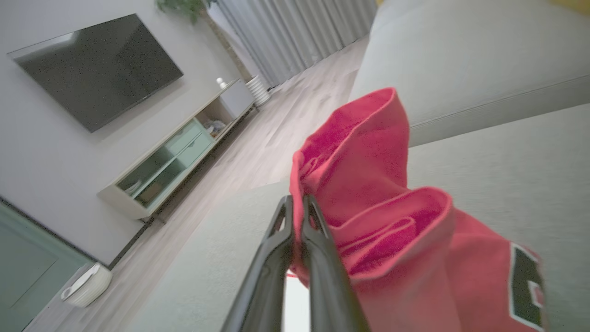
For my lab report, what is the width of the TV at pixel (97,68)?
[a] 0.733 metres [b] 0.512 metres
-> [a]
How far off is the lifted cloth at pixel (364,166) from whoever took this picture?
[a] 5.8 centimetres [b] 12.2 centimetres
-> [b]
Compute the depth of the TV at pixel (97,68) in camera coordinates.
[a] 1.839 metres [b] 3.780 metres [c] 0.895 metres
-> [a]
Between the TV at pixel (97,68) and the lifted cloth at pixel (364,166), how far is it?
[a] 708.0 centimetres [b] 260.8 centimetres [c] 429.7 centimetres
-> [b]
